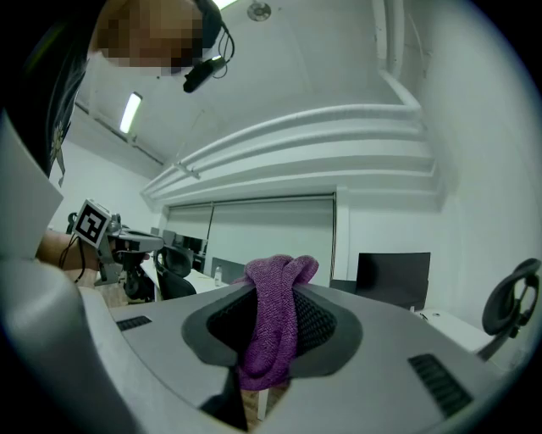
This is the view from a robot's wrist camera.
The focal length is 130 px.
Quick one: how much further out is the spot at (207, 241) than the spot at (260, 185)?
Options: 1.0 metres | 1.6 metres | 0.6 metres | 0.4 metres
0.4 metres

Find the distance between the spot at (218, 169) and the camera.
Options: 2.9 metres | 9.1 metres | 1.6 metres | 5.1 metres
1.6 metres

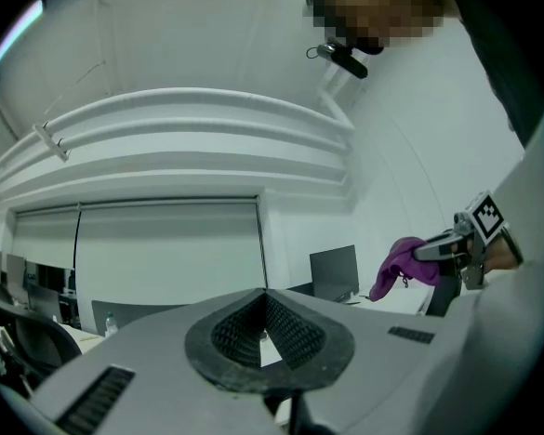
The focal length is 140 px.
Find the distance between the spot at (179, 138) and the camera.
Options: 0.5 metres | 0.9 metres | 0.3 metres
0.9 metres

